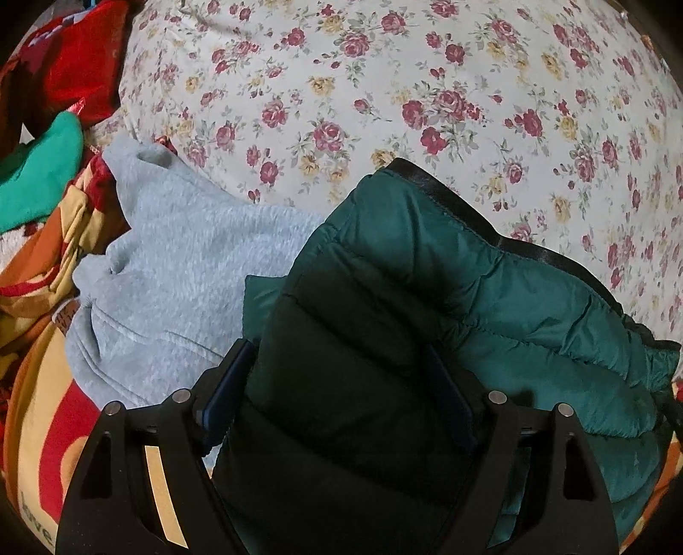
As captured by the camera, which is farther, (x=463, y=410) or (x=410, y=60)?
(x=410, y=60)

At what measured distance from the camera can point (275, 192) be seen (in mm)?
232

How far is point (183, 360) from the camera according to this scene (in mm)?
129

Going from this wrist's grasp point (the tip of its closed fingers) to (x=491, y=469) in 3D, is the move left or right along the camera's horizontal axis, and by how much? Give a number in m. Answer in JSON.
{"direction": "right", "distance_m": 0.037}

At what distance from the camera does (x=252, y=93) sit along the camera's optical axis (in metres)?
0.216

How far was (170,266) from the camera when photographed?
18.8 centimetres

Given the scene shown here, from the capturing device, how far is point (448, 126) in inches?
7.25

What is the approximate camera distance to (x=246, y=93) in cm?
21.7

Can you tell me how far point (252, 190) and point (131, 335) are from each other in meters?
0.173

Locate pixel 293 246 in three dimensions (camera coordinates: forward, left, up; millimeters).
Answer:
(194, 34, 25)

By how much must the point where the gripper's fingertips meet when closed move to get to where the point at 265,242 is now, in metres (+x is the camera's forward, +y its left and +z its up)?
(0.062, 0.054, 0.063)

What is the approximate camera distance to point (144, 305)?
0.177m

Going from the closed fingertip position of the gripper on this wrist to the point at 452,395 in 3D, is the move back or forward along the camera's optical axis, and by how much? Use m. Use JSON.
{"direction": "back", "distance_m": 0.050}

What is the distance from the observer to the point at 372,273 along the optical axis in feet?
0.400

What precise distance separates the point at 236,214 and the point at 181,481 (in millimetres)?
184

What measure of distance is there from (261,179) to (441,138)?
0.168 meters

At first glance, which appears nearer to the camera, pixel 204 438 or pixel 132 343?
pixel 204 438

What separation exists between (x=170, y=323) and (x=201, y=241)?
70 mm

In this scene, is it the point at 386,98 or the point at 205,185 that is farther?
the point at 205,185

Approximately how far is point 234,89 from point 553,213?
13.84 inches

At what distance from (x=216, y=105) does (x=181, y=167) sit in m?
0.081

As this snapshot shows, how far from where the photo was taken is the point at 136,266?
0.638 ft

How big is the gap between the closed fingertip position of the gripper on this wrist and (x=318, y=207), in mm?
138

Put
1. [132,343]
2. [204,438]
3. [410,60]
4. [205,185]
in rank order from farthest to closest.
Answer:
[205,185], [410,60], [132,343], [204,438]

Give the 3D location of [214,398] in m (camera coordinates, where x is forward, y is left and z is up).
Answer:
(0.073, 0.040, -0.039)

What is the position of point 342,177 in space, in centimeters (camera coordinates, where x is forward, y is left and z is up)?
(21.6, -0.4, 8.9)

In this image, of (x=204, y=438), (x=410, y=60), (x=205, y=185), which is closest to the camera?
(x=204, y=438)
